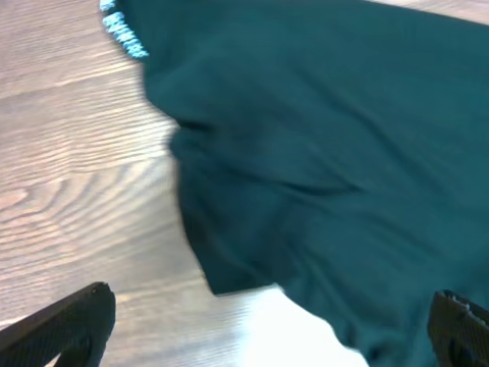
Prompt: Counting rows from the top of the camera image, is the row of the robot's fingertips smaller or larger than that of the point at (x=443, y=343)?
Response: smaller

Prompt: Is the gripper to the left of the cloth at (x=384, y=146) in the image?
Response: yes

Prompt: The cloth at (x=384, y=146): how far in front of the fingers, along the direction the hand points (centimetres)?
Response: 25.0 centimetres

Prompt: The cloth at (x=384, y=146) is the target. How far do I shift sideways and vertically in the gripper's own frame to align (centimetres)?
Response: right 11.4 centimetres / down 4.2 centimetres

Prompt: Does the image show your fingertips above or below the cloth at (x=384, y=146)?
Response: below

